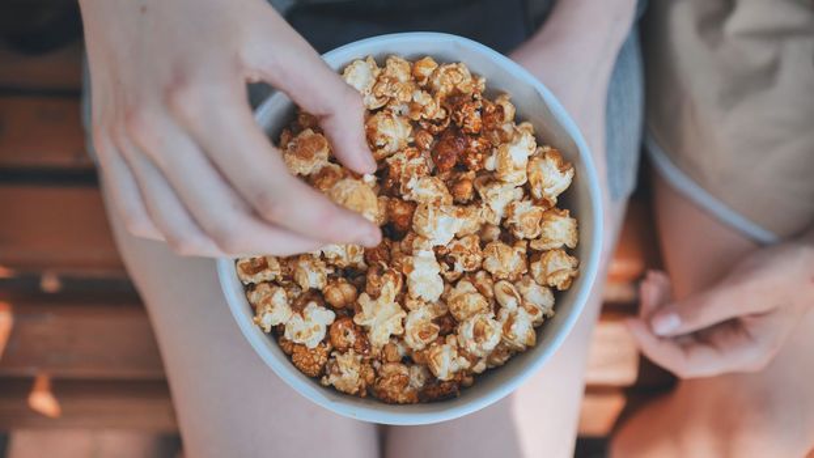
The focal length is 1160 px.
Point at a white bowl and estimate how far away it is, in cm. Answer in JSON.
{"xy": [575, 202], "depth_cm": 47.6}
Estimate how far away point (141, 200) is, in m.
0.432
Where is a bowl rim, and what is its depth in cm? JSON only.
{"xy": [496, 393], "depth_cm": 45.0}
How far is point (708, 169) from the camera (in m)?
0.600
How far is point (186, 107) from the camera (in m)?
0.397
